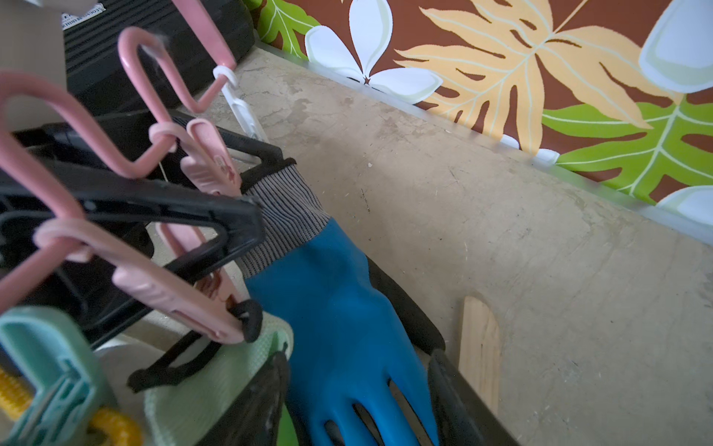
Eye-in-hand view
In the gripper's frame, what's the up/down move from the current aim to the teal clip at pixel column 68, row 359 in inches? Up by 0.7 inches
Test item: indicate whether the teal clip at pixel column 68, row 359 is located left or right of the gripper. Left
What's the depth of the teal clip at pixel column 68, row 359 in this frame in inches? 3.0 inches
